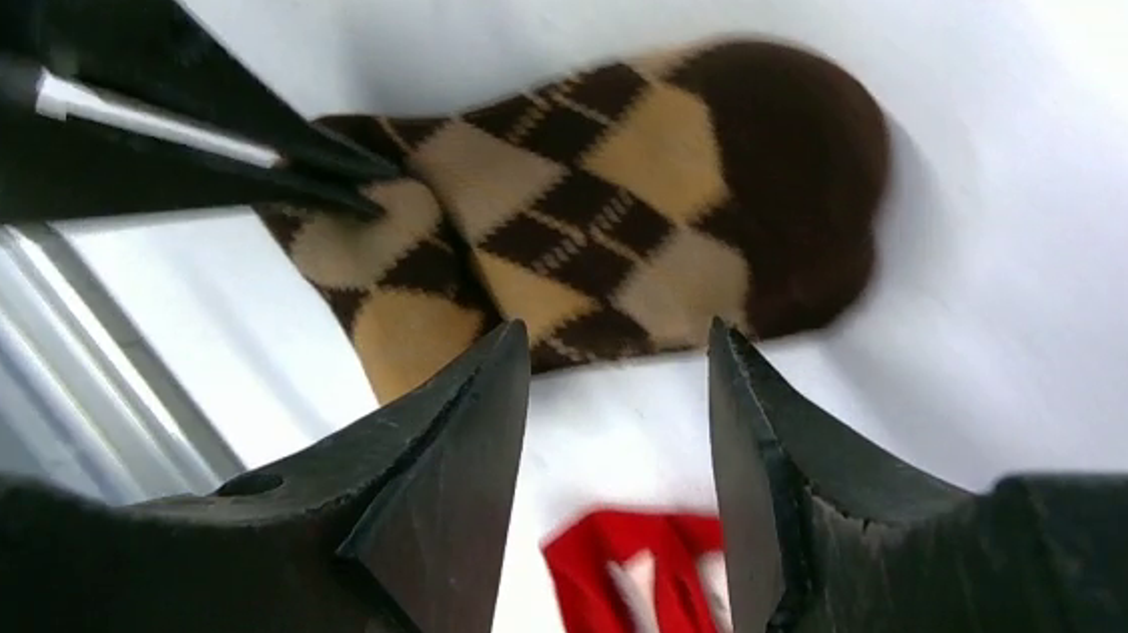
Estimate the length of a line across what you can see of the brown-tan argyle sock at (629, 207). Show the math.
Real span ≈ 15.5 cm
Edges: (295, 262), (886, 166)
Apparent span = √((886 − 295)² + (262 − 166)²) = 599 px
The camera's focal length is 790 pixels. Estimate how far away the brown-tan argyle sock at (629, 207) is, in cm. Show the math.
Distance = focal length × real span ÷ apparent span = 790 × 15.5 ÷ 599 = 20.4 cm
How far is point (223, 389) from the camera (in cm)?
29.9
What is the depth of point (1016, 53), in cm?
17.1
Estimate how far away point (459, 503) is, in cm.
9.8
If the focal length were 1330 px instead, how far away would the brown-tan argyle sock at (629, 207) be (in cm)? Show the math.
Distance = focal length × real span ÷ apparent span = 1330 × 15.5 ÷ 599 = 34.4 cm
